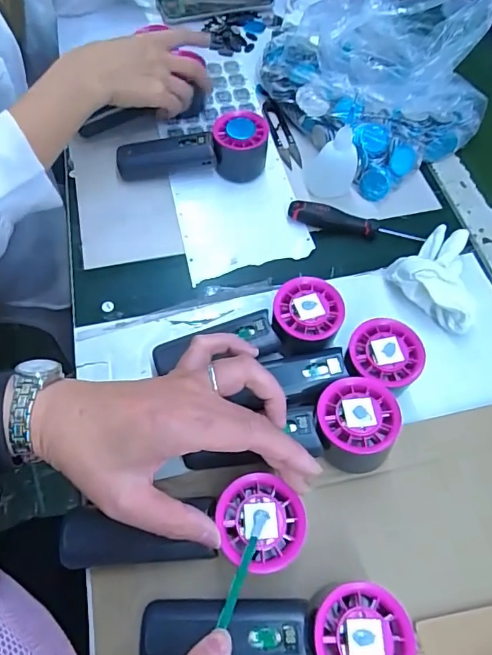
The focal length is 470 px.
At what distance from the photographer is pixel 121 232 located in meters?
0.473

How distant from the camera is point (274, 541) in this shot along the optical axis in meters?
0.304

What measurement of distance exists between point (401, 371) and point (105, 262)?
0.285 meters

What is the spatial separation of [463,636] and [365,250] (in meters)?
0.317

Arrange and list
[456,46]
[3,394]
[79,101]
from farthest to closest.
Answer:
[456,46], [79,101], [3,394]

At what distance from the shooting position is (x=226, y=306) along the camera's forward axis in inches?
17.38

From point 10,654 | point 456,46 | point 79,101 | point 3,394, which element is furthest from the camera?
point 456,46

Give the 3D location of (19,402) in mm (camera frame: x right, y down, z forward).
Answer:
(-137, 45, 286)

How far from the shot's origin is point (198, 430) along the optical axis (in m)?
0.274

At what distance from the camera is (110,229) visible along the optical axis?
474 mm

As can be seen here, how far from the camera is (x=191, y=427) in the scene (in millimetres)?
273

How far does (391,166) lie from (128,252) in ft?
0.956

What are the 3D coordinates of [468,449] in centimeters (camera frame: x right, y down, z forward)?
(17.8, 9.7, 39.2)

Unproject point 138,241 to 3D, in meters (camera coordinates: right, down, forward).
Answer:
(-0.107, -0.086, 0.465)

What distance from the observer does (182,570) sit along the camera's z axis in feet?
1.112

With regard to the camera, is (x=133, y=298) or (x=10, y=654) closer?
(x=10, y=654)

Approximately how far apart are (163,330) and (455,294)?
260 millimetres

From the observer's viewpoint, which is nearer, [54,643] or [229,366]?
[229,366]

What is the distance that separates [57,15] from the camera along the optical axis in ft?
2.058

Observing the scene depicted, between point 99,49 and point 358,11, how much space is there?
31.7 cm

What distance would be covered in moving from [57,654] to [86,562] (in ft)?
0.273

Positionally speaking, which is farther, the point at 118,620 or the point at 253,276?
the point at 253,276

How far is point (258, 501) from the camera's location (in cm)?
31.4
